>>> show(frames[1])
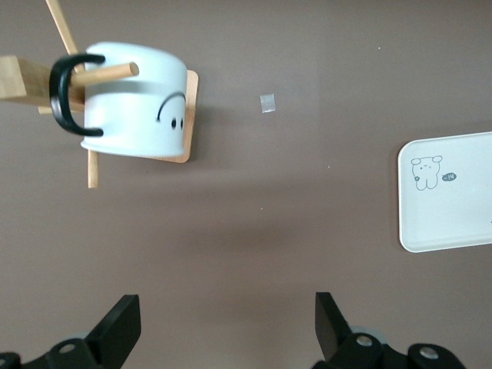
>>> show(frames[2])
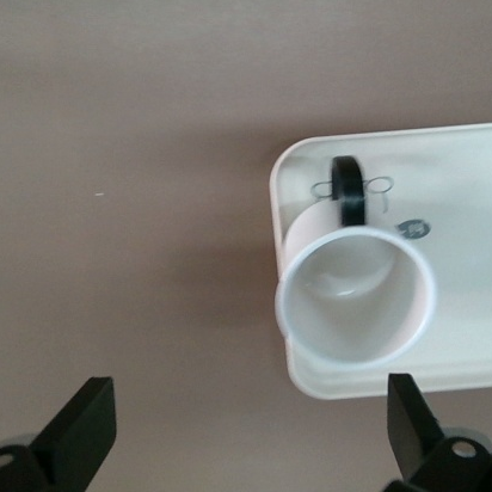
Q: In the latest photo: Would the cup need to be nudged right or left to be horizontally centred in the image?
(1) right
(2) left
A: 2
